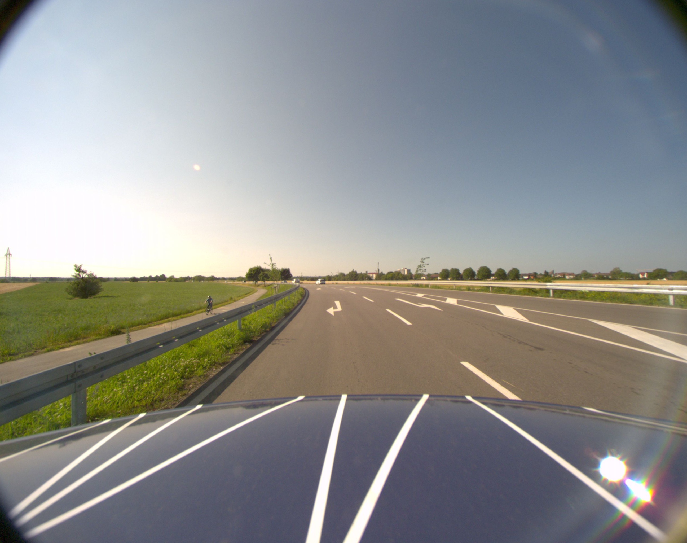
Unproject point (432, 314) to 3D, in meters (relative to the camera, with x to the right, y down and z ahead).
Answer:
(3.30, 1.53, 9.12)

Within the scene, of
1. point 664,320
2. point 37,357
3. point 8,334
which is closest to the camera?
point 664,320

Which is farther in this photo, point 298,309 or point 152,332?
point 152,332

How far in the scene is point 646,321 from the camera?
7130 mm

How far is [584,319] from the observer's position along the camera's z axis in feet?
24.7

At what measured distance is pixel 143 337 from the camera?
13001 mm

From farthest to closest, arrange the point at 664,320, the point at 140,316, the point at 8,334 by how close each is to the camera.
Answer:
the point at 140,316, the point at 8,334, the point at 664,320

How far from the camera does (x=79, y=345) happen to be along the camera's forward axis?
11.4m

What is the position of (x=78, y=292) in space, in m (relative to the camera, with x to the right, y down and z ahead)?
(-51.26, 3.55, 46.44)

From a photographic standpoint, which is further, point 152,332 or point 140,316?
point 140,316

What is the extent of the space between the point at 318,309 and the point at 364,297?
575 cm

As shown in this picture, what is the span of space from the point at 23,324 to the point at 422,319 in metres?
25.1

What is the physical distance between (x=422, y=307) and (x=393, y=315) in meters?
2.45

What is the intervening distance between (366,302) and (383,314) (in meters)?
4.11

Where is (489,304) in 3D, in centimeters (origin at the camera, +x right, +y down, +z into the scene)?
(685, 142, 1138)

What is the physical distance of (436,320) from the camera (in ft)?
26.5

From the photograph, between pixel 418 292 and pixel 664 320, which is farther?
pixel 418 292

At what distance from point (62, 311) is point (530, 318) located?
36235mm

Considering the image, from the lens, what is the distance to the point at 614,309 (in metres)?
9.19

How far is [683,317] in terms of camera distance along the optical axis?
7570mm

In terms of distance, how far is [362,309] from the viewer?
11.1 meters

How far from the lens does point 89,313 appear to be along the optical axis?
20.3m

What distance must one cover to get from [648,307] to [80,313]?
3644cm
